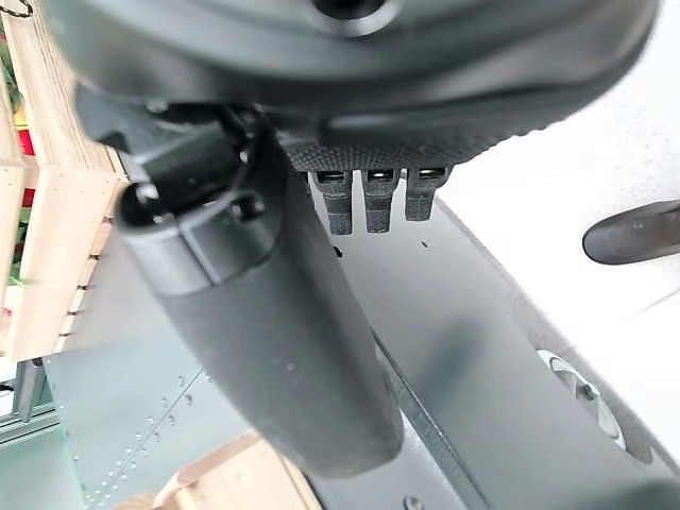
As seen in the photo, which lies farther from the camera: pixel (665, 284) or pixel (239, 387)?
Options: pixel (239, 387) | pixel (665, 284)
pixel (665, 284)
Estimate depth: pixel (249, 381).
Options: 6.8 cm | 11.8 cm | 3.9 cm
6.8 cm
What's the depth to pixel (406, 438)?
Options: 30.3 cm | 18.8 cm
18.8 cm
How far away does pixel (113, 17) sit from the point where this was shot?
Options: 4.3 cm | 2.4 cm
4.3 cm
